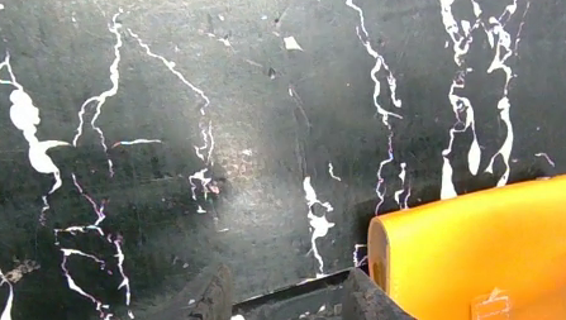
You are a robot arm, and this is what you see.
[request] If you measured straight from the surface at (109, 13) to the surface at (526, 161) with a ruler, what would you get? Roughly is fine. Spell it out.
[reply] Nineteen centimetres.
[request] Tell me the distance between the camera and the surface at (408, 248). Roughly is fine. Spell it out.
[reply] Twenty-two centimetres.
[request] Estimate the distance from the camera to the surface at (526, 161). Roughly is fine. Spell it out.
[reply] Twenty-six centimetres.
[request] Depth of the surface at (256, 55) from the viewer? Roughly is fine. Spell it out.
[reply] Twenty-one centimetres.
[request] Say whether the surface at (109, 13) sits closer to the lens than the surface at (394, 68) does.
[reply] Yes.
